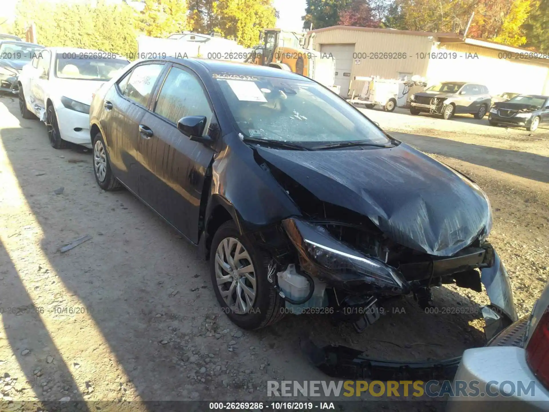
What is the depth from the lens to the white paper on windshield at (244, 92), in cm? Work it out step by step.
Edges: (226, 80), (267, 102)
True span across the line of sight ≈ 37.6 cm
Span in pixels = √((267 − 226)² + (102 − 80)²) = 47 px
Focal length ≈ 410 px
Distance = focal length × true span ÷ span in pixels = 410 × 37.6 ÷ 47 = 328.0 cm
